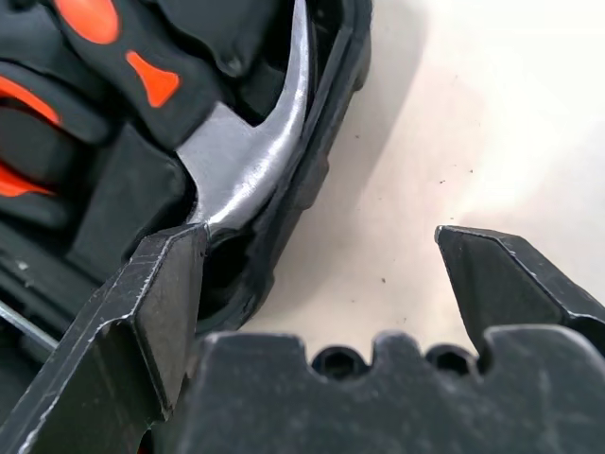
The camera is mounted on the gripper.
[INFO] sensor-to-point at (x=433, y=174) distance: 5.0 inches
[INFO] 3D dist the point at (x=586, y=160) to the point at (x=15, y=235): 8.0 inches
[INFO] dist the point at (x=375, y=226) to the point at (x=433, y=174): 1.0 inches
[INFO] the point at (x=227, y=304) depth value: 4.4 inches
